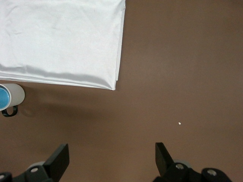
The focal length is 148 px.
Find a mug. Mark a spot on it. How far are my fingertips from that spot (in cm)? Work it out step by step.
Where the fingertips would meet: pixel (112, 145), depth ≈ 16.4 cm
Mug: pixel (17, 93), depth ≈ 52.8 cm
Forward = object depth - fingertip depth = 52.8 - 16.4 = 36.4 cm
Right of the fingertips ≈ -37.0 cm
Down from the fingertips ≈ -5.4 cm
Total distance = sqrt(forward^2 + right^2 + down^2) = sqrt(36.4^2 + (-37.0)^2 + (-5.4)^2) = 52.2 cm
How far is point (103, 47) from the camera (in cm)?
56.4
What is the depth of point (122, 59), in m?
0.572
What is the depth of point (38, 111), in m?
0.581
